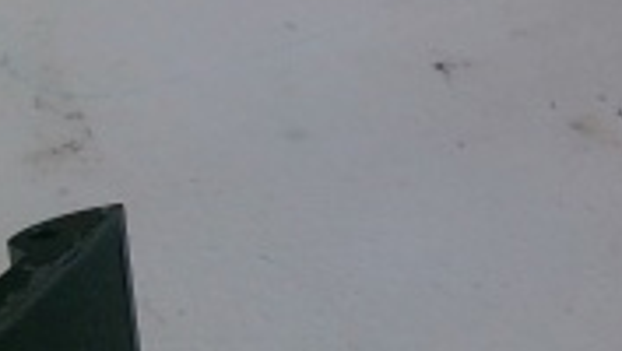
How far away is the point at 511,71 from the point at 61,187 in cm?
14.3

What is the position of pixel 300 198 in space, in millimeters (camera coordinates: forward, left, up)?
(199, 2, -6)

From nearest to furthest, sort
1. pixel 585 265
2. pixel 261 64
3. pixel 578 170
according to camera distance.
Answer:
pixel 585 265, pixel 578 170, pixel 261 64

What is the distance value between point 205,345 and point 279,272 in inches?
1.03

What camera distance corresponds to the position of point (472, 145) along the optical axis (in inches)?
8.51

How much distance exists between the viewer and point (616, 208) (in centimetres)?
19.3

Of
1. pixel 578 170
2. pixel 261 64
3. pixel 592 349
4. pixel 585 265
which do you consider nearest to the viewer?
pixel 592 349

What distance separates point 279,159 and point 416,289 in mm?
60

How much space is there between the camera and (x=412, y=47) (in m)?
0.26

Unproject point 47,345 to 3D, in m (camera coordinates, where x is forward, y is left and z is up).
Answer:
(0.081, 0.028, -0.018)

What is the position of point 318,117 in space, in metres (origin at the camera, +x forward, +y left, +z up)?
(0.229, -0.003, 0.017)

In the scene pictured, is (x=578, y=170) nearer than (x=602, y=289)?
No

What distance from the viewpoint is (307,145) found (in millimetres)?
217

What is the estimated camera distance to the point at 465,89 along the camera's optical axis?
0.24 meters

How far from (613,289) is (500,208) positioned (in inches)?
1.43

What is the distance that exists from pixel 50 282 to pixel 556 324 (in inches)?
4.50

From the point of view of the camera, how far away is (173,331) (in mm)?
163

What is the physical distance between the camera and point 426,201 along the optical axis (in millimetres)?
196

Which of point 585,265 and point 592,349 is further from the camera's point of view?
point 585,265

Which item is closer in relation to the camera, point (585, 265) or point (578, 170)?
point (585, 265)

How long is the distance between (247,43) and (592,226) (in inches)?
5.26

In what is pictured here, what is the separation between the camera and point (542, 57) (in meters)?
0.26

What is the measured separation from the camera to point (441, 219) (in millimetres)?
191
